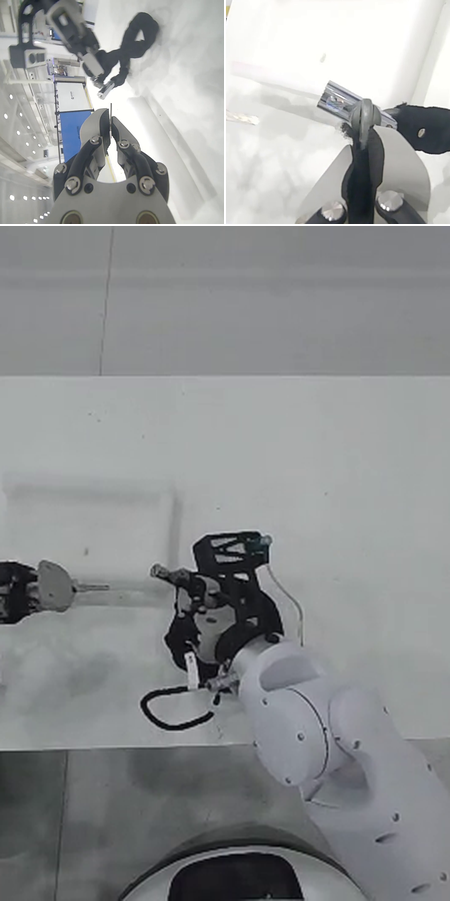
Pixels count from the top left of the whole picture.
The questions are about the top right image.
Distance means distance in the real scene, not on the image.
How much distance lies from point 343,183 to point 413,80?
170 millimetres

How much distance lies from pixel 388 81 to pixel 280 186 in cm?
20.9

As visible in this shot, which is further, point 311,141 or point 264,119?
point 264,119

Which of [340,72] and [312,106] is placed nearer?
[340,72]

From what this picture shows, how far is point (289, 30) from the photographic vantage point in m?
0.356

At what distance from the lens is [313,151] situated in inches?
11.95

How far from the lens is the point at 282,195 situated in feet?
1.033

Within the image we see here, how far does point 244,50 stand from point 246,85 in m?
0.060

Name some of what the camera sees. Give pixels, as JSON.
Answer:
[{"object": "cable lock", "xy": [337, 101]}]

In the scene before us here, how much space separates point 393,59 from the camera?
21.6 centimetres

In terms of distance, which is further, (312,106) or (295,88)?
(312,106)

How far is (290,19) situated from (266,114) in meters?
0.138

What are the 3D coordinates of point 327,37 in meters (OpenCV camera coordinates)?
(-0.013, -0.091, 0.313)

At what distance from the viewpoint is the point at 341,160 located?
11.1 cm

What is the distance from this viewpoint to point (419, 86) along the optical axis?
245 millimetres

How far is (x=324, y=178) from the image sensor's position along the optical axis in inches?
4.02

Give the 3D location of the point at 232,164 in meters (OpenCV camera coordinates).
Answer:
(-0.172, 0.086, 0.390)

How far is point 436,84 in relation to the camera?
0.772ft
